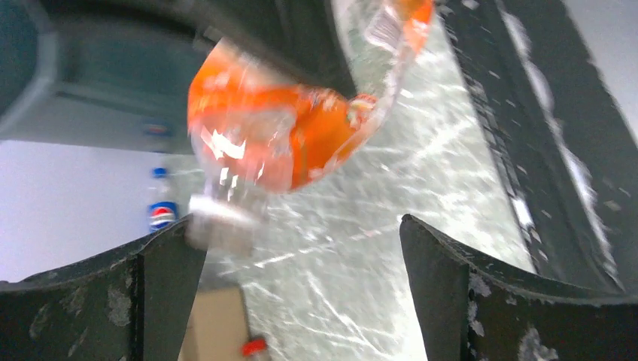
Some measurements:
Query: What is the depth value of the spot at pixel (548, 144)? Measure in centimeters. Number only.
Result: 35.0
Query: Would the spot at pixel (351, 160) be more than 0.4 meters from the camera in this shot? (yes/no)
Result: yes
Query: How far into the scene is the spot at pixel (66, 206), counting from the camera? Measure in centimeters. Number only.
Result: 64.1
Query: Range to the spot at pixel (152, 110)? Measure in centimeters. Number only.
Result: 40.9
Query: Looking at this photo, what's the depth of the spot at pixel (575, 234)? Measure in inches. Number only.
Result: 13.1
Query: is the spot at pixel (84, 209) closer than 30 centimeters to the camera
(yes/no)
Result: no
